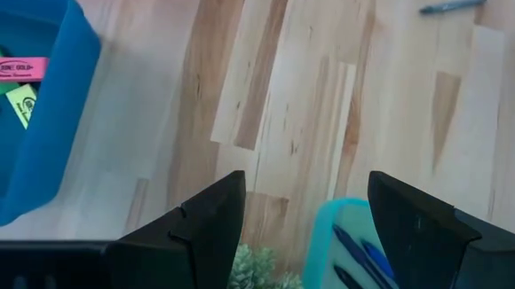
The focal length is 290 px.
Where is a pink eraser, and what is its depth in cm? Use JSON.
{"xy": [20, 69], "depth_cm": 24.9}
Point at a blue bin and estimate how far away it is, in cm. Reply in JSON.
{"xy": [46, 30], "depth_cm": 26.8}
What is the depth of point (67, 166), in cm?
25.9
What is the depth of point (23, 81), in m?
0.252
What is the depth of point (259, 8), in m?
0.303
